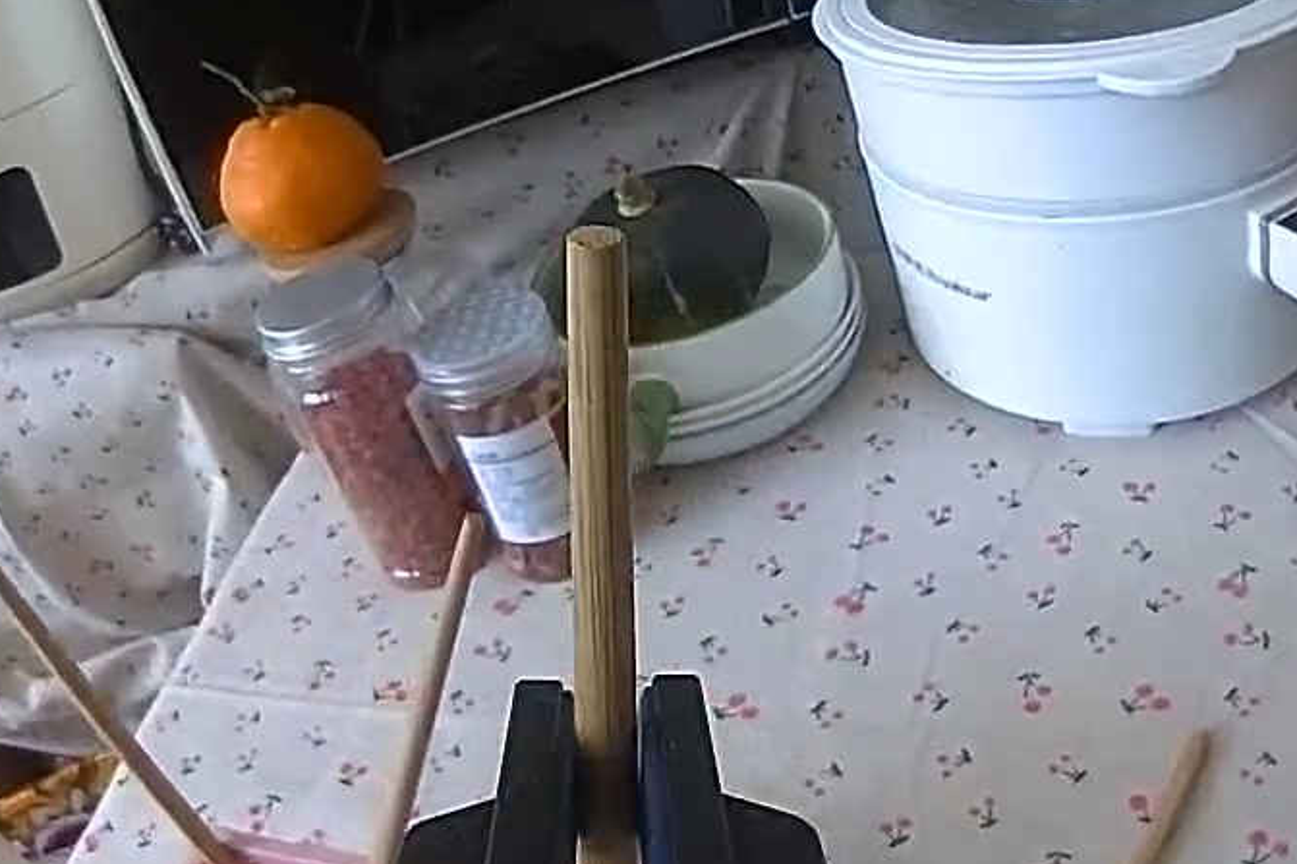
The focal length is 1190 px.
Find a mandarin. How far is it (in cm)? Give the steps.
Position in the image: (302, 178)
Edges: (242, 239), (358, 123)
Size in the image = √((358 − 242)² + (239 − 123)²) = 164 px
True size ≈ 8.0 cm
Distance = focal length × true size / size in the image = 1190 × 8.0 / 164 = 58.0 cm
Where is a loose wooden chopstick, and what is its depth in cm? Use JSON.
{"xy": [1139, 861], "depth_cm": 32.3}
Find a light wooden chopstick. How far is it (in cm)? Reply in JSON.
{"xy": [602, 696], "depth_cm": 12.8}
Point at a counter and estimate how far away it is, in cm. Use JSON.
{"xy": [1187, 600], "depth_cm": 40.3}
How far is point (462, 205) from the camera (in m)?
0.713
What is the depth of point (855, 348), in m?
0.553
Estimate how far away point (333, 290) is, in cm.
48.1
